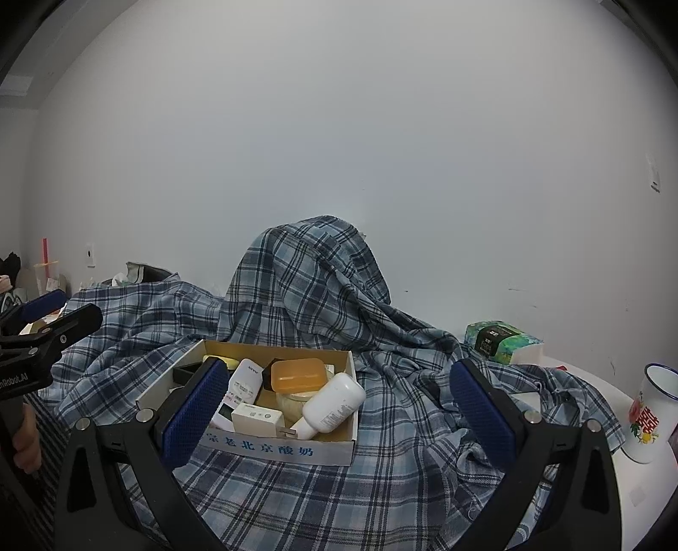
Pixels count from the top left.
- point column 133, row 311 camera range (centimetres): 38.8
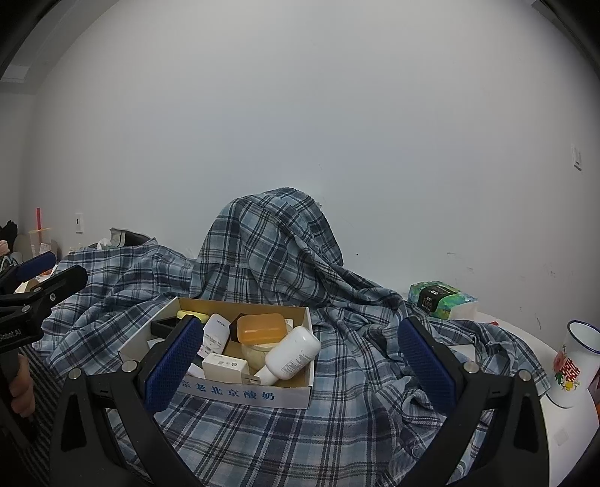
- point column 247, row 99 camera range (centimetres): 48.1
